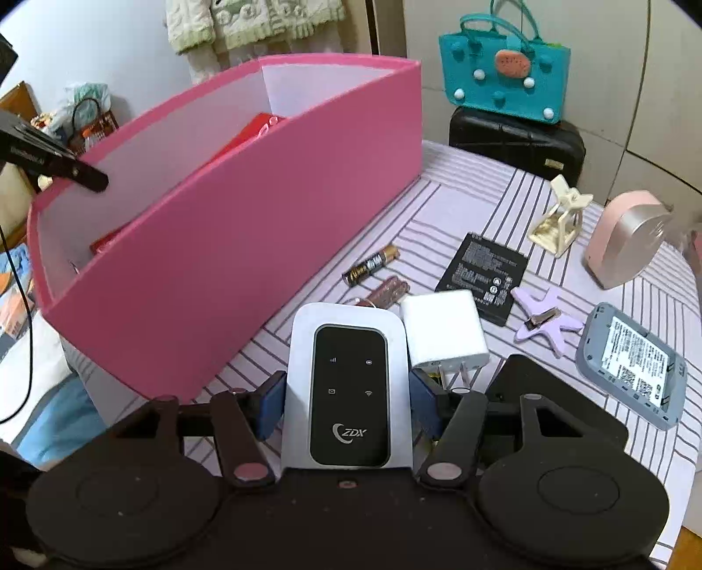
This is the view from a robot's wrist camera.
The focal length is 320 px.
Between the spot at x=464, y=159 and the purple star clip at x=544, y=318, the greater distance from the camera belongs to the spot at x=464, y=159.
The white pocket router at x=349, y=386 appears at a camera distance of 4.9 inches.
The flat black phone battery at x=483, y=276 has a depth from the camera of 7.9 inches.
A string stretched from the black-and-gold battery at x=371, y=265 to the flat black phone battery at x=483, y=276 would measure 2.9 inches.
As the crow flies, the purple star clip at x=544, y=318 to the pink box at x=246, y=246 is 6.9 inches.
